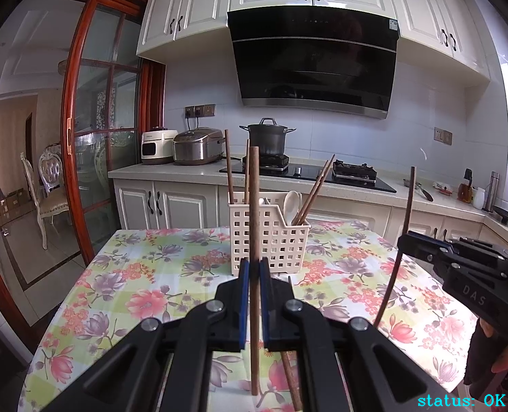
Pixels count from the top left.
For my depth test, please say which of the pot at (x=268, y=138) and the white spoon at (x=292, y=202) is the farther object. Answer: The pot.
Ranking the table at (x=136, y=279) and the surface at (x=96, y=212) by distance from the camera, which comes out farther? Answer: The surface at (x=96, y=212).
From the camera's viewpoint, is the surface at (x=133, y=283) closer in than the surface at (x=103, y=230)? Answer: Yes.
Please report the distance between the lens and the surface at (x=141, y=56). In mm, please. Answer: 1080 mm.
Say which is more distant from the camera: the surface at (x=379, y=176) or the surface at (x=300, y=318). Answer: The surface at (x=379, y=176).
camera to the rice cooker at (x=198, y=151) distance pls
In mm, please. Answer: 1135 mm.
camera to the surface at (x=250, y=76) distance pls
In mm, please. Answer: 1078 mm.
